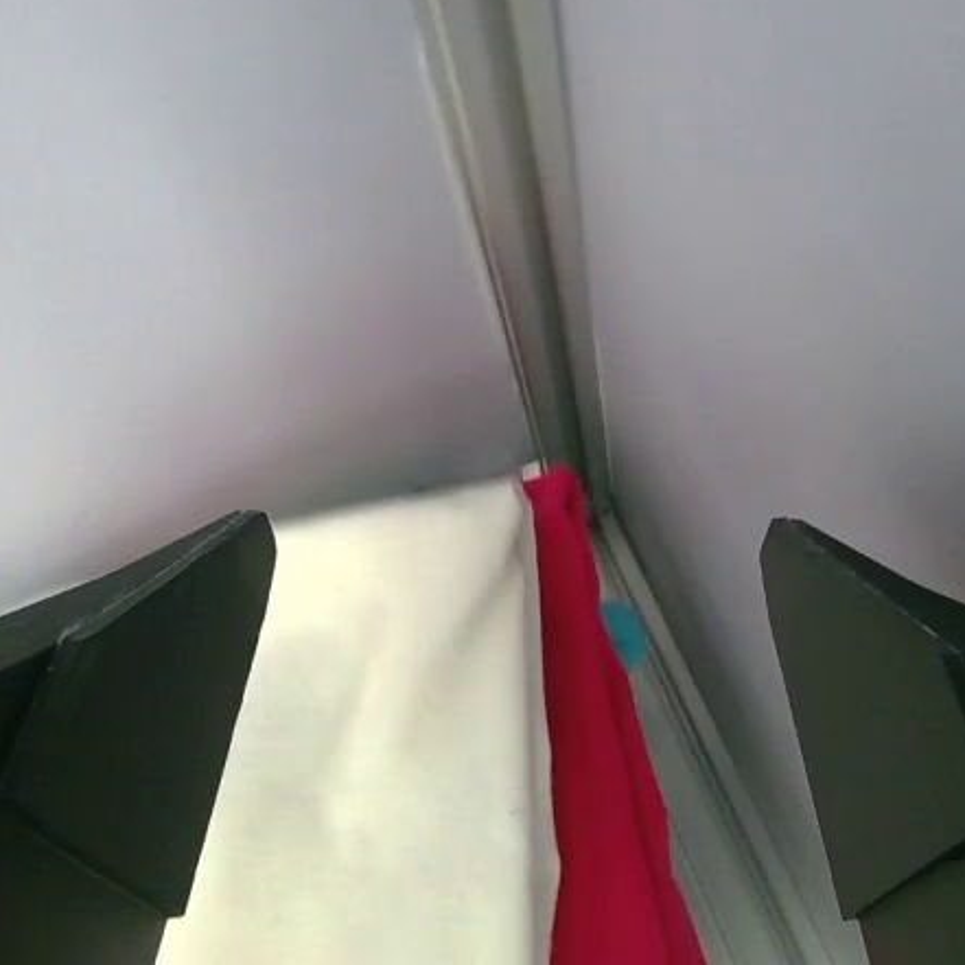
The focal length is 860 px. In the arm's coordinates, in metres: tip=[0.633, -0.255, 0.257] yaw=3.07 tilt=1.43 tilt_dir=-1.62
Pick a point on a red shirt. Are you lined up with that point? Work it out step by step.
Red shirt: pixel (594, 793)
Spot straight below the gripper: (574, 729)
Offset right in the image ≈ 0.005 m
Offset up in the image ≈ -0.018 m
Image right, in the arm's axes = (cos(yaw), sin(yaw)) = (cos(3.07), sin(3.07)) = (-0.997, 0.072)
Image up, in the arm's axes = (-sin(yaw), cos(yaw)) = (-0.072, -0.997)
Move = offset right × image right + offset up × image up = 0.005 × (-0.997, 0.072) + (-0.018) × (-0.072, -0.997) = (-0.004, 0.018) m
New position = tip + move = (0.633, -0.255) + (-0.004, 0.018) = (0.629, -0.237) m
Length of the move = √((-0.004)² + 0.018²) = 0.018 m
Lined up (within 0.02 m)? 0.018 < 0.02, so yes
